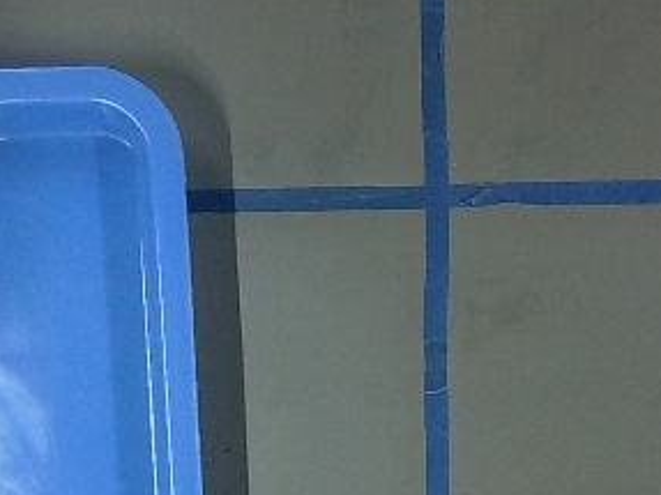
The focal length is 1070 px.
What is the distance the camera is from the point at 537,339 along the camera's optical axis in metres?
0.46

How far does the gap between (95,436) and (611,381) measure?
22.8 cm

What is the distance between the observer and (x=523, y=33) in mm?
454

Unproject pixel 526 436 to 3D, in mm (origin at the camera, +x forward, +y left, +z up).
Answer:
(463, -86, -83)

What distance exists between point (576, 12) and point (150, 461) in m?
0.27

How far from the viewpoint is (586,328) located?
1.506 ft

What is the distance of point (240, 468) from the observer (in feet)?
1.54

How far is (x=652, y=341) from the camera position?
18.03 inches

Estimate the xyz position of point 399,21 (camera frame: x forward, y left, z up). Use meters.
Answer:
(0.456, -0.029, 0.094)

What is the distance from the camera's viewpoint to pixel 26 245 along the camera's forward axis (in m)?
0.47

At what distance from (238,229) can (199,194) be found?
2.2 cm

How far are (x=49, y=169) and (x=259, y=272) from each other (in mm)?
99

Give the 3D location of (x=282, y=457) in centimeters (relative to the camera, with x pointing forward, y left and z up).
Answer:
(46.8, 2.1, -9.3)

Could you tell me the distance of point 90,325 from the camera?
0.47m

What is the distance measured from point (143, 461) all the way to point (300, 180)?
0.465 ft

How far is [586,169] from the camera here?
1.494ft

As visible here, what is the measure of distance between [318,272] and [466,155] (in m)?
0.08

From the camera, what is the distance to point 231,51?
0.46m
